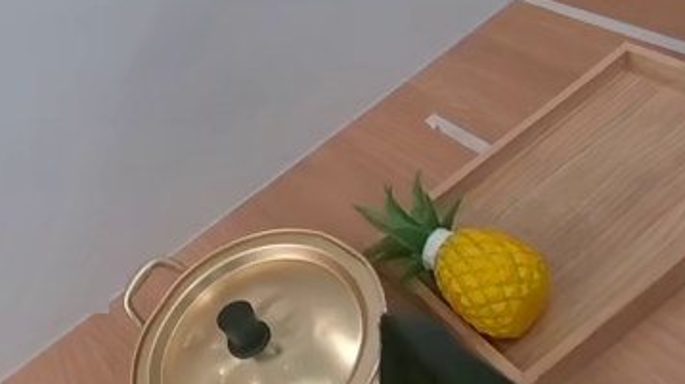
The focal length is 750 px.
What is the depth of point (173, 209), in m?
0.635
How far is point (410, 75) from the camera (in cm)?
69.0
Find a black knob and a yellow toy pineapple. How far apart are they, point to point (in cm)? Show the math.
Black knob: pixel (245, 333), depth ≈ 43.2 cm
Yellow toy pineapple: pixel (492, 279), depth ≈ 42.2 cm
Difference in the image plane ≈ 14.4 cm
Depth difference = 43.2 − 42.2 = 1.0 cm
Straight-line distance = √(difference in the image plane² + depth difference²) = √(14.4² + 1.0²) = 14.4 cm
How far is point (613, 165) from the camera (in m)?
0.510
